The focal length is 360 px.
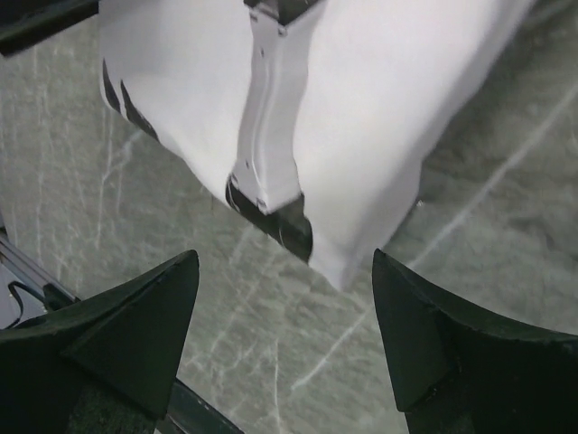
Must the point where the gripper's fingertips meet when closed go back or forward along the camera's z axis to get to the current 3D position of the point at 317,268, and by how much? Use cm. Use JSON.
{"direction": "forward", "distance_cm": 3.4}

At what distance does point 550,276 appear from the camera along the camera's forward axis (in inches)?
6.56

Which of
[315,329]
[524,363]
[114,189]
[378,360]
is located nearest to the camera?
[524,363]

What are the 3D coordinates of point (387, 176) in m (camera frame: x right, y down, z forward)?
(0.037, -0.015, 0.142)

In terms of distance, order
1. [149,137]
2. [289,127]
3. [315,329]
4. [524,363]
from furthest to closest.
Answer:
[149,137]
[315,329]
[289,127]
[524,363]

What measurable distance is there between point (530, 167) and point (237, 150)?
140 millimetres

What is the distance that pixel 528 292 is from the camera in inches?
6.85

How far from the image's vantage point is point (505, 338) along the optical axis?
0.193 ft

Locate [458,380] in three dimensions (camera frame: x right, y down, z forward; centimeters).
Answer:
(3.2, 3.2, 6.8)

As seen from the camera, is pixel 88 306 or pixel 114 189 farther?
pixel 114 189

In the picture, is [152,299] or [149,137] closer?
[152,299]

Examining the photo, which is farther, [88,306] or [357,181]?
[357,181]

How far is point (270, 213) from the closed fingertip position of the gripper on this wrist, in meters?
0.04

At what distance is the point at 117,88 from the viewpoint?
9.85 inches

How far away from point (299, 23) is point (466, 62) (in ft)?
0.27

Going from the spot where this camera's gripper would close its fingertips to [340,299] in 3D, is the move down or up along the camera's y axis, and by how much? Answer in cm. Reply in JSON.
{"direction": "down", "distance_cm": 3.9}

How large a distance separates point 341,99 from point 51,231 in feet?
1.68

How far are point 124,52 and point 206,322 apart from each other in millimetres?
240

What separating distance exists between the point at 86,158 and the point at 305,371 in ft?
1.03

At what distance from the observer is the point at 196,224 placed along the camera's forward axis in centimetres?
30.6

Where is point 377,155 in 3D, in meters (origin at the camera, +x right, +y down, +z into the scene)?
(0.032, -0.024, 0.142)

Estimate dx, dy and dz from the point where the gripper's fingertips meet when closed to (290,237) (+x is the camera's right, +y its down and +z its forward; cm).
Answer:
(0.2, -0.7, 3.2)

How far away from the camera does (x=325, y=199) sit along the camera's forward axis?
159 mm

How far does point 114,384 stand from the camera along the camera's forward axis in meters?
0.08

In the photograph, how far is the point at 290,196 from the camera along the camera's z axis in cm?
17.1

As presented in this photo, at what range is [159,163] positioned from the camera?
31.0 centimetres

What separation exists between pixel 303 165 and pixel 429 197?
73 mm
